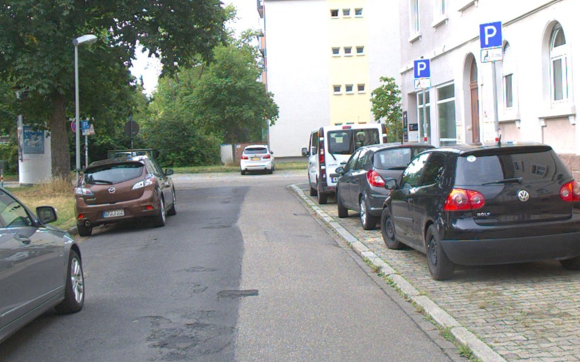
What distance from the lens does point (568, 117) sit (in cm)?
1452

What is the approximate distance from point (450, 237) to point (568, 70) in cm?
820

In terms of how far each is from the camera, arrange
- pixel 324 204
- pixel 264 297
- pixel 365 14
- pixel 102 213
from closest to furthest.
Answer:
pixel 264 297 < pixel 102 213 < pixel 324 204 < pixel 365 14

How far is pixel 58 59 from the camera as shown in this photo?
74.9 feet

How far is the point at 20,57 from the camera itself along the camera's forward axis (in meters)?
21.8

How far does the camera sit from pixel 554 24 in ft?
49.2

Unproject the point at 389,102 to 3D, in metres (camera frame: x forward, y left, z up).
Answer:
(47.57, -6.24, 4.68)

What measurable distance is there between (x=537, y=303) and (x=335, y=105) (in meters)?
50.9

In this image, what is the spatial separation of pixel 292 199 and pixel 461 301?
1462cm

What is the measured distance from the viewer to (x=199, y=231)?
13829 mm

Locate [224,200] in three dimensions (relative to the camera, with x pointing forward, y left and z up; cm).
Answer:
(2228, 192, -54)

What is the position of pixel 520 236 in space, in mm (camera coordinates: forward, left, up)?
(8222, -2454, -561)

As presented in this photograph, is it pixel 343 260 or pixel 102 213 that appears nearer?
pixel 343 260

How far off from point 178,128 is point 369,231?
142ft

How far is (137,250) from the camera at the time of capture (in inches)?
466

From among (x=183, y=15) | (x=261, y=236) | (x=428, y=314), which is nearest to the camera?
(x=428, y=314)

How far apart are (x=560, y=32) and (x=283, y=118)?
1703 inches

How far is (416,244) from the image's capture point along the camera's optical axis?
9.83 m

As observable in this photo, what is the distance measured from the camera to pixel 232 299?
25.2 feet

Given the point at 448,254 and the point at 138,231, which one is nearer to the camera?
the point at 448,254

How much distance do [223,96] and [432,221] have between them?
37890 mm

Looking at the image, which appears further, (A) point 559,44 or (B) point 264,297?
(A) point 559,44

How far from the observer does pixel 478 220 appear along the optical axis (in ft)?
27.0
